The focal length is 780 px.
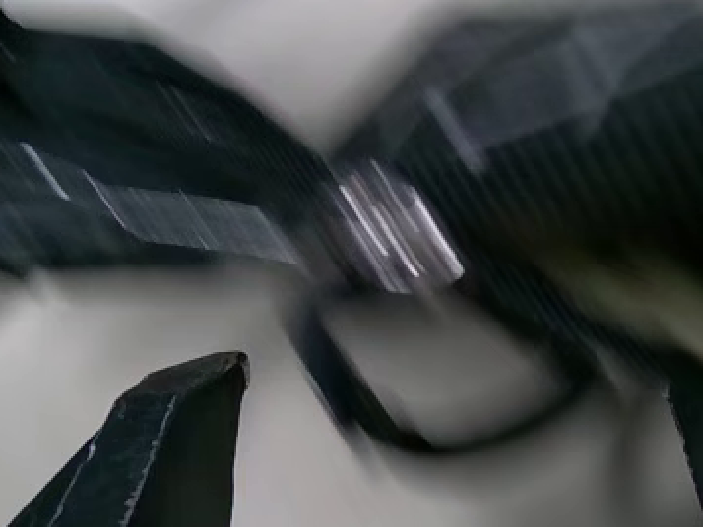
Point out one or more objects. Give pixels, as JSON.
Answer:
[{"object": "zipper pull cord", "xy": [436, 394]}]

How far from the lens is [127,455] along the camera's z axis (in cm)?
7.0

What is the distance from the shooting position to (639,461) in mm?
101

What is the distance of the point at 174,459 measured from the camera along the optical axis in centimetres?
7.2

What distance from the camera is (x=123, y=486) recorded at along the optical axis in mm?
67
